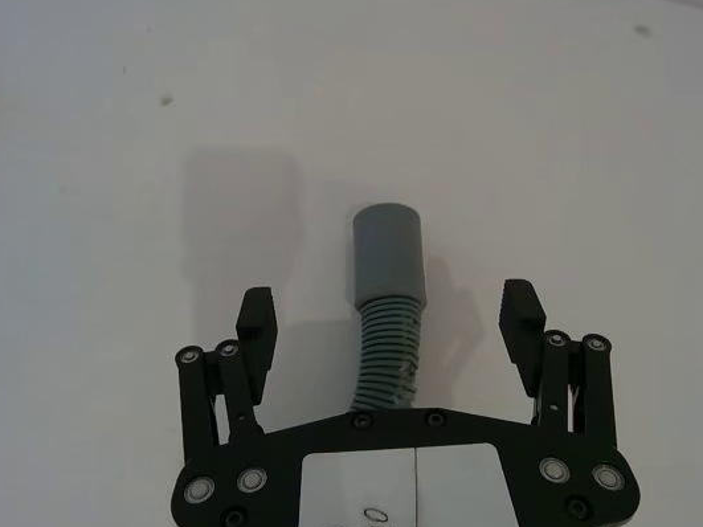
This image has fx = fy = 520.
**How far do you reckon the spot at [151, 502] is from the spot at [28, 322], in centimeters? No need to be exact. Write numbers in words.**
ten centimetres

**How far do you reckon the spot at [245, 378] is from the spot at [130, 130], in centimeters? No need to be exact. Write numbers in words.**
eighteen centimetres

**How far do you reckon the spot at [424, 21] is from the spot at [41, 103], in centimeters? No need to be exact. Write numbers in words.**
twenty-two centimetres

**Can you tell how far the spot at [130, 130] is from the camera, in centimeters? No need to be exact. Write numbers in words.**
twenty-seven centimetres

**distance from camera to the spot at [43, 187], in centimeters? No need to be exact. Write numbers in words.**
twenty-five centimetres

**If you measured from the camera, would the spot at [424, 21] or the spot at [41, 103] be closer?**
the spot at [41, 103]

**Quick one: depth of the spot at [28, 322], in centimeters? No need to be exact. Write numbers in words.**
twenty-three centimetres

